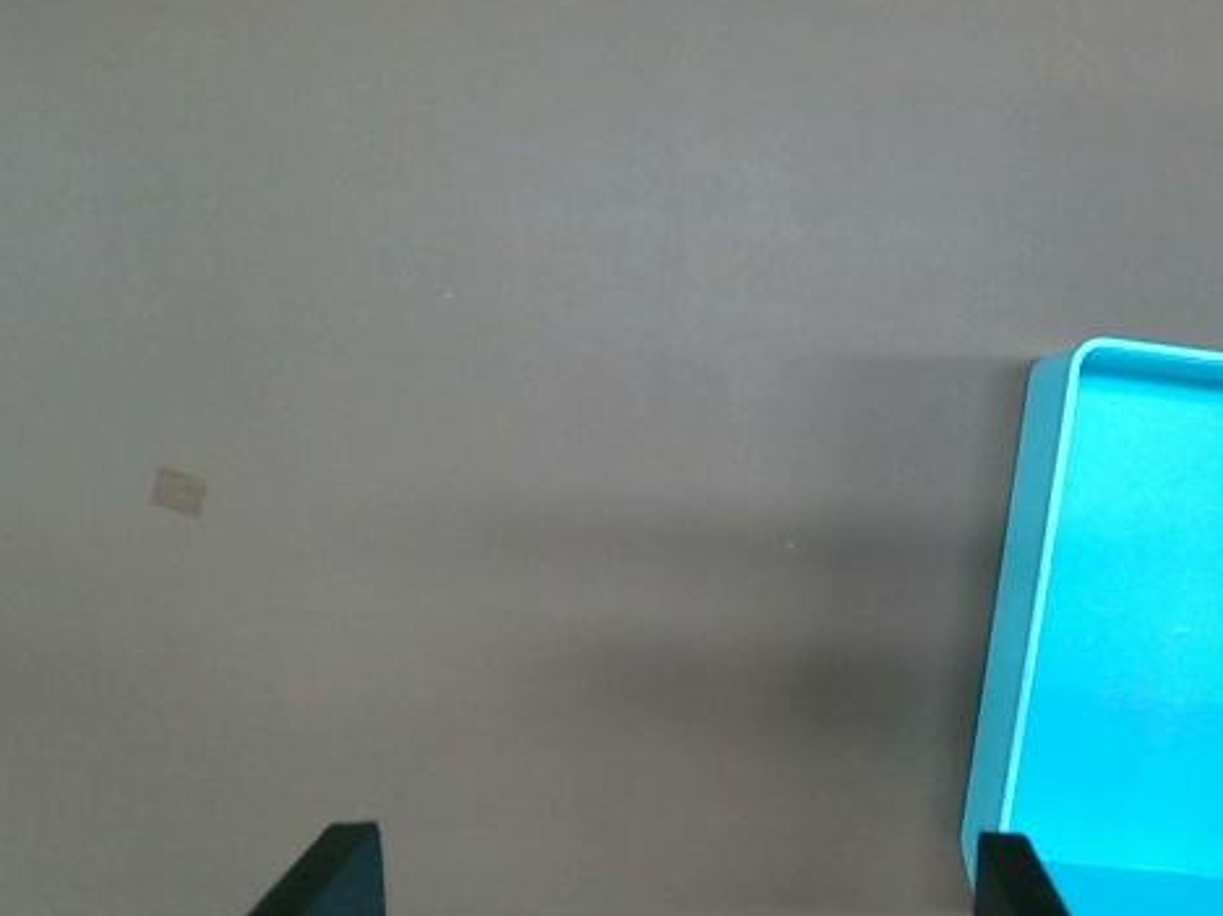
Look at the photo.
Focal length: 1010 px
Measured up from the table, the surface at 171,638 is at 0.0 inches.
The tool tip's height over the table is 16.5 inches.
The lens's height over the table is 22.6 inches.
